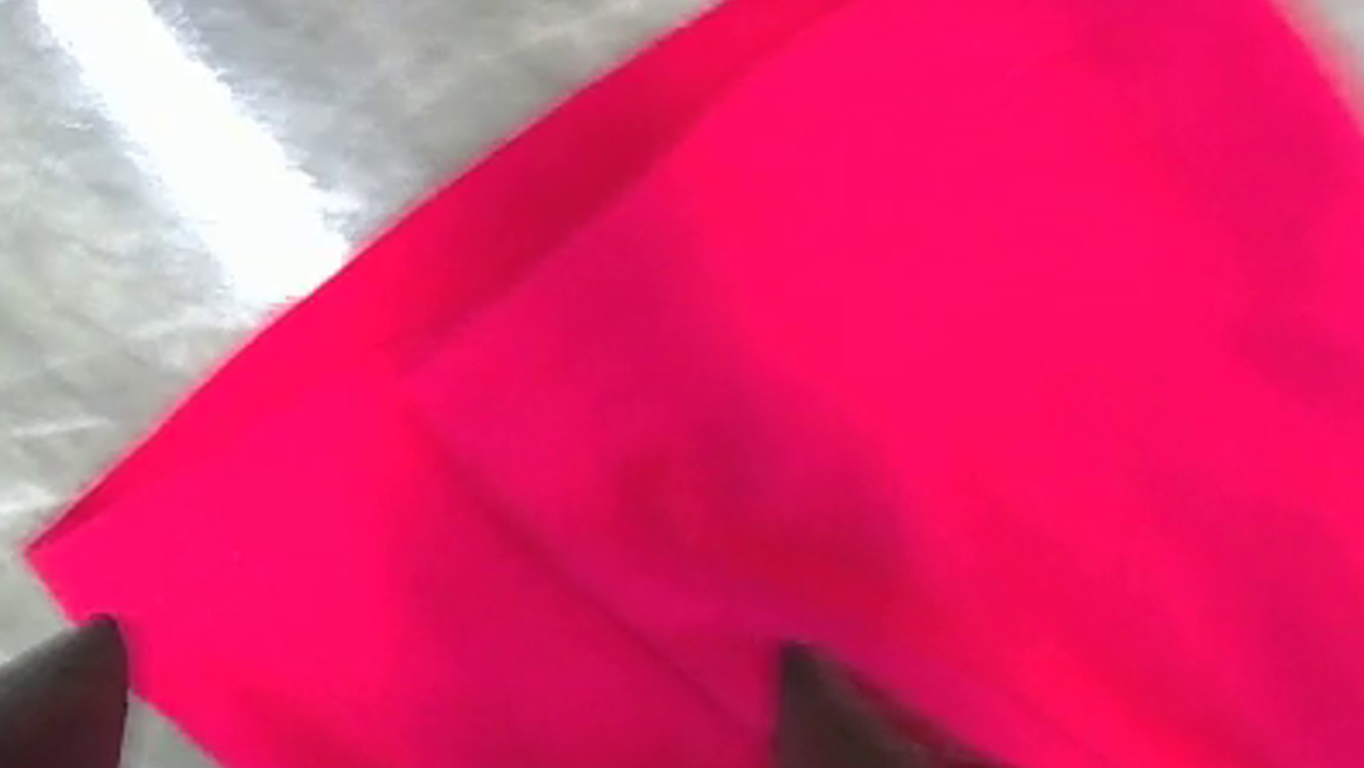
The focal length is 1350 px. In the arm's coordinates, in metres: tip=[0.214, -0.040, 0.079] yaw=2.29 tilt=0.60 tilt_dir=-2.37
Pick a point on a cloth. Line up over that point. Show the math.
Cloth: pixel (976, 325)
Spot straight below the gripper: (484, 493)
Offset right in the image ≈ 0.074 m
Offset up in the image ≈ 0.028 m
Image right, in the arm's axes = (cos(yaw), sin(yaw)) = (cos(2.29), sin(2.29)) = (-0.659, 0.752)
Image up, in the arm's axes = (-sin(yaw), cos(yaw)) = (-0.752, -0.659)
Move = offset right * image right + offset up * image up = 0.074 * (-0.659, 0.752) + 0.028 * (-0.752, -0.659) = (-0.070, 0.037) m
Goal = tip + move = (0.214, -0.040) + (-0.070, 0.037) = (0.144, -0.003) m
Length of the move = sqrt((-0.070)^2 + 0.037^2) = 0.079 m
Lined up already (within 0.02 m)? 0.079 >= 0.02, so no
